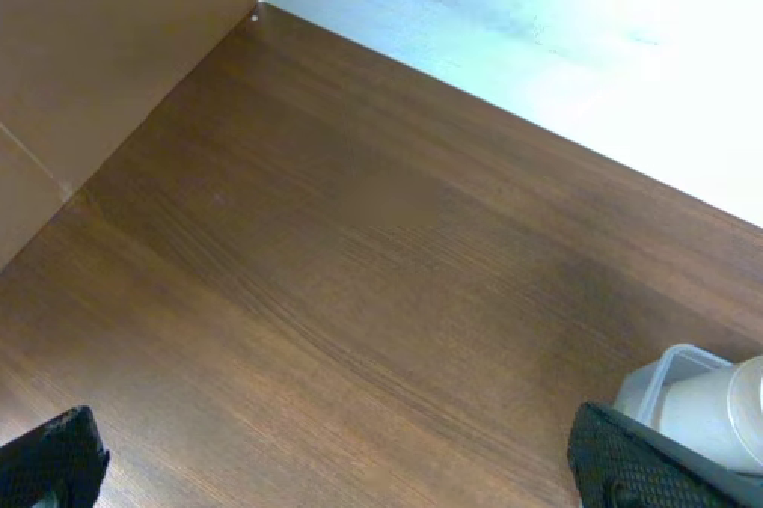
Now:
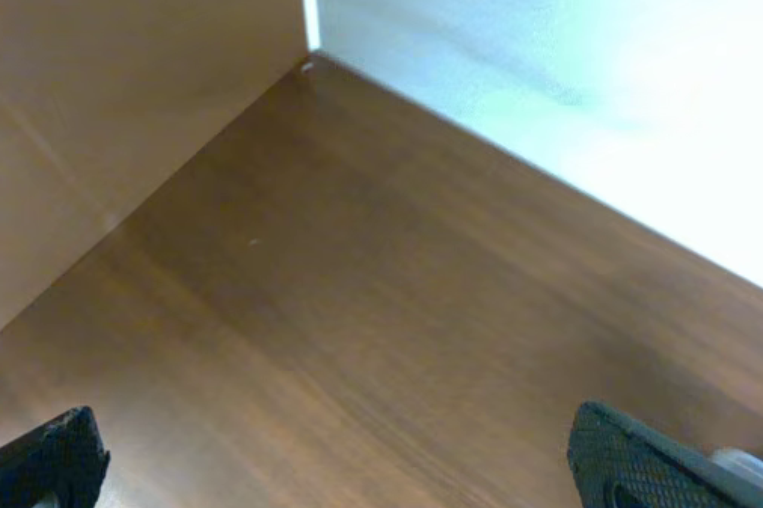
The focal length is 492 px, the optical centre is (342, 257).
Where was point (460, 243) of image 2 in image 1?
[420, 182]
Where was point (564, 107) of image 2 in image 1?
[510, 38]
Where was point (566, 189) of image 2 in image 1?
[517, 121]
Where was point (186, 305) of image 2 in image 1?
[154, 266]
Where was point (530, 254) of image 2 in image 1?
[487, 186]
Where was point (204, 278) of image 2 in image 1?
[169, 238]
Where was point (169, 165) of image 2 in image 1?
[120, 127]
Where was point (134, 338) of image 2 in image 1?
[105, 303]
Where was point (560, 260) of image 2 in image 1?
[516, 190]
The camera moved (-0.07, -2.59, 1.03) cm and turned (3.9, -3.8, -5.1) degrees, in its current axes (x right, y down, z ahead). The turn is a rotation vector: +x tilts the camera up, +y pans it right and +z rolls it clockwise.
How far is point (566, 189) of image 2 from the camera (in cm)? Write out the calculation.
Match in image 1: (517, 121)
Lens distortion: small
Without the rotation = (517, 121) rotated by (-3.9, 3.8, 5.1) degrees = (562, 171)
Disparity in y = 171 − 189 = -18 px
Pixels from centre = 171 − 257 = -86 px
Depth = (focal length × move down − pixels from centre × move ahead) / disparity = (492 × (-2.59) − (-86) × 1.03) / (-18) = (-1274.28 − (-88.58)) / (-18) = -1185.7 / (-18) = 65.9 cm
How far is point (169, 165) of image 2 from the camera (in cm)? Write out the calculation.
Match in image 1: (120, 127)
Lens distortion: small
Without the rotation = (120, 127) rotated by (-3.9, 3.8, 5.1) degrees = (172, 148)
Disparity in y = 148 − 165 = -17 px
Pixels from centre = 148 − 257 = -109 px
Depth = (focal length × move down − pixels from centre × move ahead) / disparity = (492 × (-2.59) − (-109) × 1.03) / (-17) = (-1274.28 − (-112.27)) / (-17) = -1162.01 / (-17) = 68.4 cm
